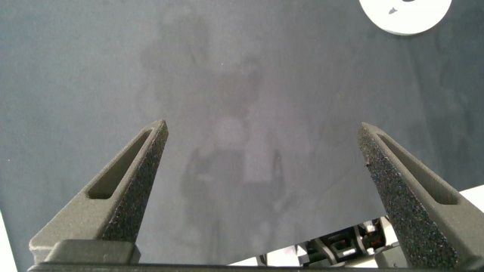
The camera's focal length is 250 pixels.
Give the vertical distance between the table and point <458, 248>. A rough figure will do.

Approx. 27 cm

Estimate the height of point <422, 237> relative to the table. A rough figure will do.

Approx. 25 cm

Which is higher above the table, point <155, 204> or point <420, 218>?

Point <420, 218>

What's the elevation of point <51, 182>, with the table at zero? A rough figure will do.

Approx. 0 cm

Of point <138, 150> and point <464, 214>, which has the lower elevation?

Point <138, 150>

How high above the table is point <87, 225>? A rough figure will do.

Approx. 25 cm

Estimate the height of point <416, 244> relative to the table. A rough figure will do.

Approx. 25 cm

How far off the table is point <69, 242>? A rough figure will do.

Approx. 26 cm

